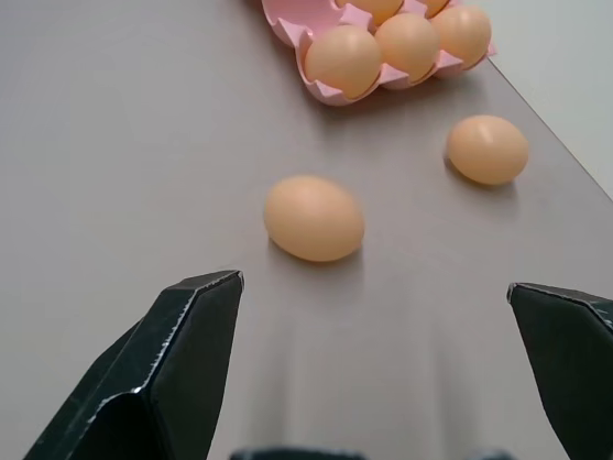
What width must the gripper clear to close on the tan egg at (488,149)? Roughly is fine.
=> I'd say 0.05 m.
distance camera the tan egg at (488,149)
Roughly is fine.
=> Maybe 0.25 m.
